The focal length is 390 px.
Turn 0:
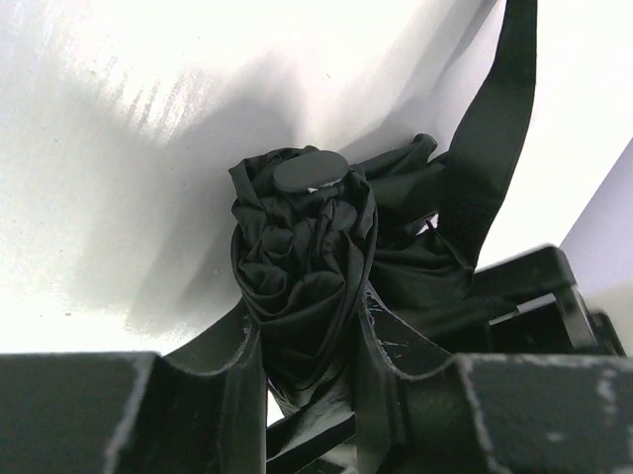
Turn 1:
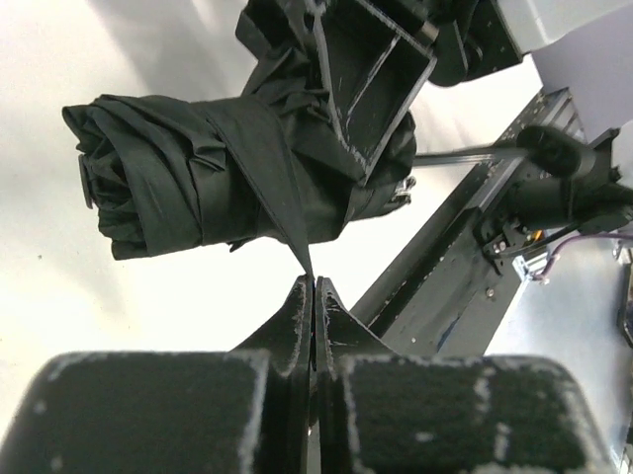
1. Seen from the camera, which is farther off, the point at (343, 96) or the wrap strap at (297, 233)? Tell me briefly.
Probably the point at (343, 96).
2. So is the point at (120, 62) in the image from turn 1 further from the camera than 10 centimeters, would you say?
Yes.
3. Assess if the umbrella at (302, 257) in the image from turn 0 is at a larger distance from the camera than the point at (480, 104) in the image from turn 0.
No.
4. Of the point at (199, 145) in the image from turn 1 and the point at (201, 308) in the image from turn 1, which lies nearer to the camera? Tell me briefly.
The point at (199, 145) in the image from turn 1 is the nearer one.
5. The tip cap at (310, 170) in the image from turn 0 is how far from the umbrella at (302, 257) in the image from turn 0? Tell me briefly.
Around 2.6 centimeters, point to point.
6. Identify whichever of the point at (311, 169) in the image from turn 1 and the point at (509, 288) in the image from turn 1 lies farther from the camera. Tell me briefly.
I'd go with the point at (509, 288) in the image from turn 1.
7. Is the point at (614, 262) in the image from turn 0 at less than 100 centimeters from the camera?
Yes.
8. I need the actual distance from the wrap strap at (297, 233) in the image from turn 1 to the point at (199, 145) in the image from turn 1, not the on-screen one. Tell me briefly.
My estimate is 4.6 centimeters.
